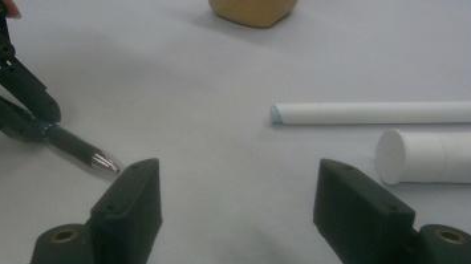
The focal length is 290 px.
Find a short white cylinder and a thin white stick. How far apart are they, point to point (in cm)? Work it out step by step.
Short white cylinder: pixel (435, 157), depth ≈ 13.2 cm
Thin white stick: pixel (390, 113), depth ≈ 16.6 cm
Offset across the image ≈ 2.6 cm
Depth offset = 16.6 - 13.2 = 3.4 cm
Straight-line distance = √(offset across the image² + depth offset²) = √(2.6² + 3.4²) = 4.3 cm
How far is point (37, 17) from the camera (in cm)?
31.5
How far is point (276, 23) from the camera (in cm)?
26.8
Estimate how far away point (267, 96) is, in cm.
19.9
